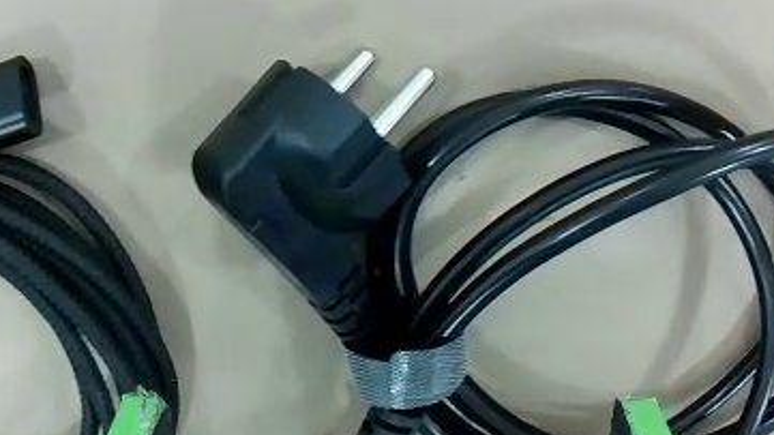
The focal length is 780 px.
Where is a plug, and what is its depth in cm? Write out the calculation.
Pixel: (301, 170)
Edges: (201, 146), (391, 207)
Size in the image = √((391 - 201)² + (207 - 146)²) = 200 px
Physical size ≈ 3.8 cm
Distance = focal length · physical size / size in the image = 780 · 3.8 / 200 = 14.8 cm
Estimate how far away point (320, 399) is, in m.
0.194
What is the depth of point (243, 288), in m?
0.181
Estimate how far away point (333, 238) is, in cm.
15.3
